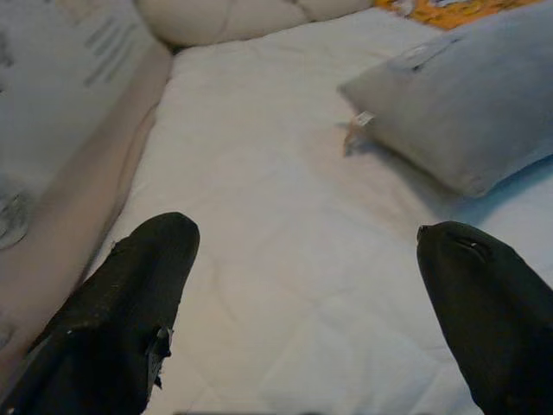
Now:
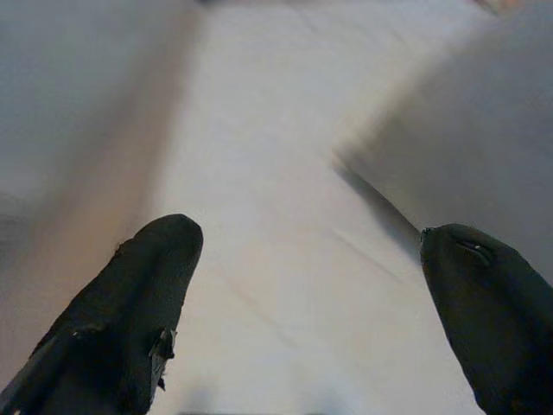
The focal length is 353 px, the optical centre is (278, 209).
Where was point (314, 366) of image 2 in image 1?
[215, 260]
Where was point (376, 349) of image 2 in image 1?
[257, 246]
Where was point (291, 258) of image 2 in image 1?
[210, 206]
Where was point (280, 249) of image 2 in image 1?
[203, 202]
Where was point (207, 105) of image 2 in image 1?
[163, 123]
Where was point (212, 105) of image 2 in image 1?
[166, 122]
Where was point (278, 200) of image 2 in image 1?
[206, 174]
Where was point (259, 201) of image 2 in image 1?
[193, 177]
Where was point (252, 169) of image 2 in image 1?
[191, 158]
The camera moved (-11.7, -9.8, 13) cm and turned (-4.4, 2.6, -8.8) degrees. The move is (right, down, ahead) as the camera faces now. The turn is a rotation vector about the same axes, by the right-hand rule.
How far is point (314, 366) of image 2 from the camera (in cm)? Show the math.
In image 1: (215, 260)
Lens distortion: small
Corrected for the turn = (215, 260) rotated by (4.4, -2.6, 8.8) degrees = (194, 222)
Disparity in y = 222 - 366 = -144 px
Pixels from centre = 222 - 209 = 13 px
Depth = (focal length * move down - pixels from centre * move ahead) / disparity = (353 * (-9.8) - 13 * 13) / (-144) = (-3459.4 - 169) / (-144) = -3628.4 / (-144) = 25.2 cm
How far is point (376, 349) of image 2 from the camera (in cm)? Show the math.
In image 1: (257, 246)
Lens distortion: small
Corrected for the turn = (257, 246) rotated by (4.4, -2.6, 8.8) degrees = (238, 214)
Disparity in x = 238 - 376 = -138 px
Pixels from centre = 238 - 278 = -40 px
Depth = (focal length * move right - pixels from centre * move ahead) / disparity = (353 * (-11.7) - (-40) * 13) / (-138) = (-4130.1 - (-520)) / (-138) = -3610.1 / (-138) = 26.2 cm
